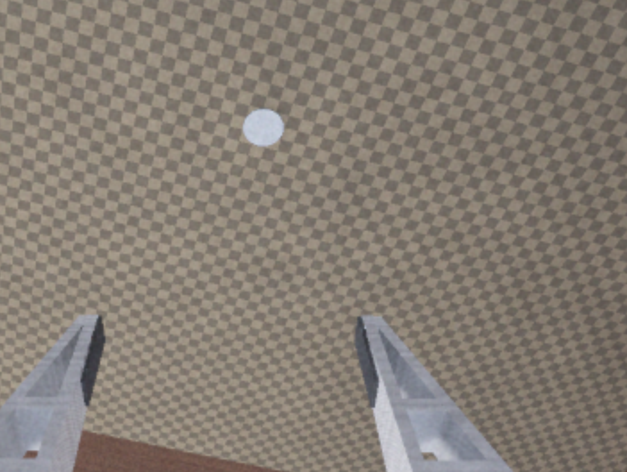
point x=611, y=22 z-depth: 35.6 centimeters.
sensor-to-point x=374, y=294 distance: 45.9 centimeters.
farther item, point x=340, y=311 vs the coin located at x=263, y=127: Point x=340, y=311.
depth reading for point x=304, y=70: 35.3 centimeters.
